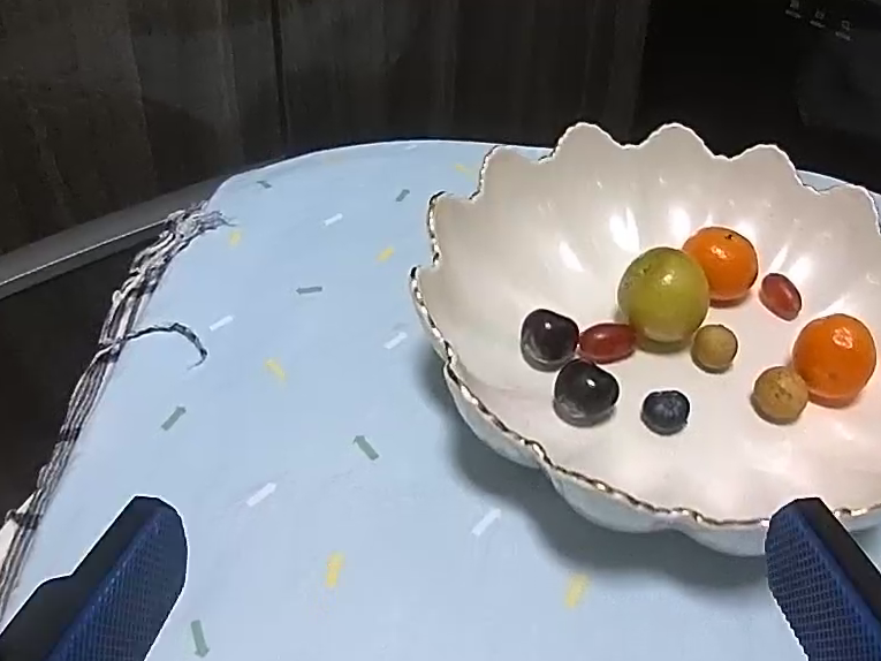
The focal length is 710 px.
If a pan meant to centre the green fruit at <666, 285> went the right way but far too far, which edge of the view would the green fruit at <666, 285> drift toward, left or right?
Left
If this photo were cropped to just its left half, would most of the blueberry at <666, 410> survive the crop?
No
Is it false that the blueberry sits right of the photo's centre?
No
